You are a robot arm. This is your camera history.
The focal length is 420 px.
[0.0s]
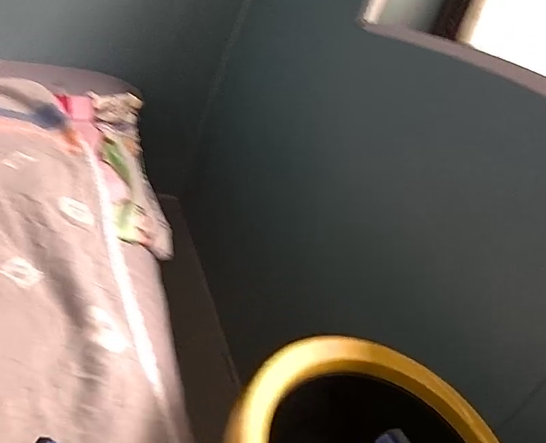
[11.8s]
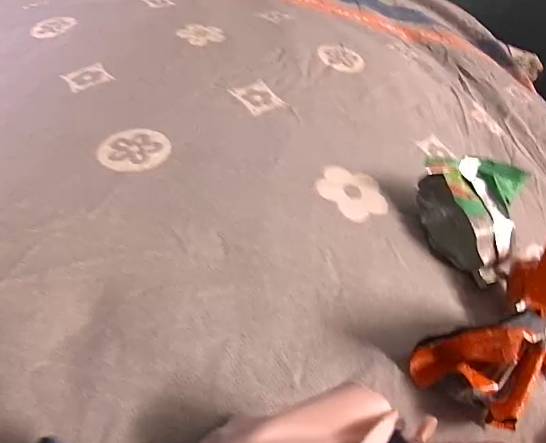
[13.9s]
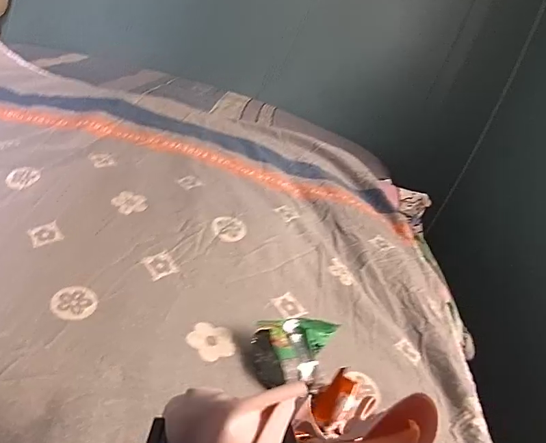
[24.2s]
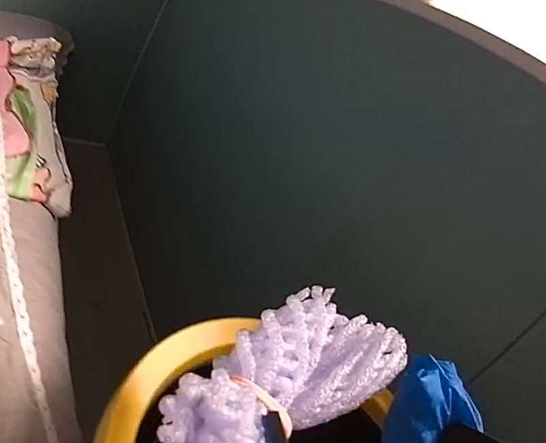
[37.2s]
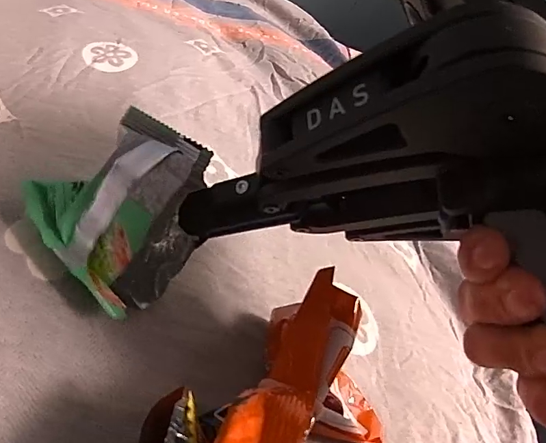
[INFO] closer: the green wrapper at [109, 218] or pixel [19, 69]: the green wrapper at [109, 218]
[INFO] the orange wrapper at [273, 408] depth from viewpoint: 105 millimetres
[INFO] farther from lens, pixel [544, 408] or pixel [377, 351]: pixel [377, 351]
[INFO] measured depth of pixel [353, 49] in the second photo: 412 millimetres
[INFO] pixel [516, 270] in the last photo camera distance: 104 millimetres
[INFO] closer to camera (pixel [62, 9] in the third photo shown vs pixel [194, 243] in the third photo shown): pixel [194, 243] in the third photo shown
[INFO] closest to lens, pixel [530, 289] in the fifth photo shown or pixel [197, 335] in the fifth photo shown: pixel [530, 289] in the fifth photo shown
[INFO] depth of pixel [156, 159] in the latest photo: 155 millimetres
